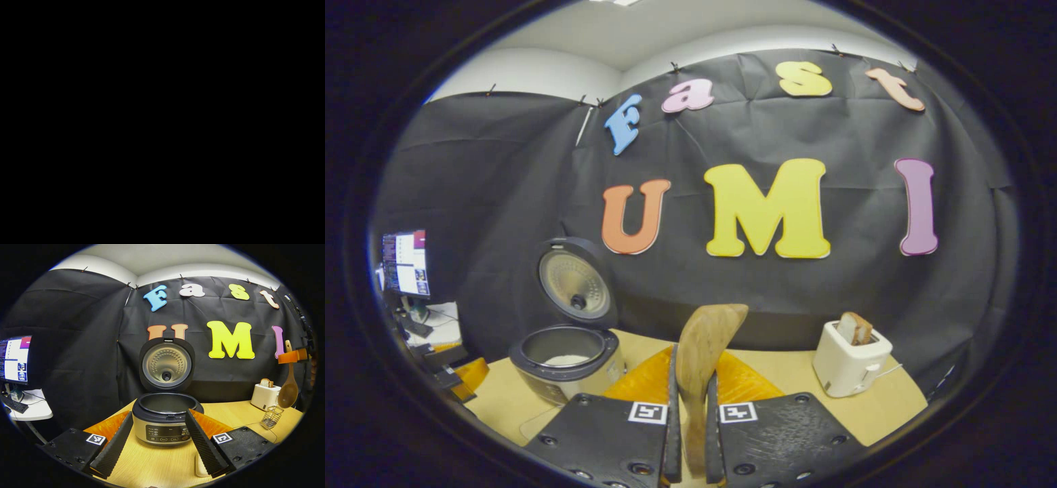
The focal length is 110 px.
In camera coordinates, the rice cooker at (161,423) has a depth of 20.1 cm.
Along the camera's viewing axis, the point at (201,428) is 8.9 cm out.
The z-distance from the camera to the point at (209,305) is 62.4 cm.
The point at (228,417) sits 39.3 cm from the camera.
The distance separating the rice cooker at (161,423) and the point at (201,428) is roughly 13.7 cm.
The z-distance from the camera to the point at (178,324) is 71.8 cm.
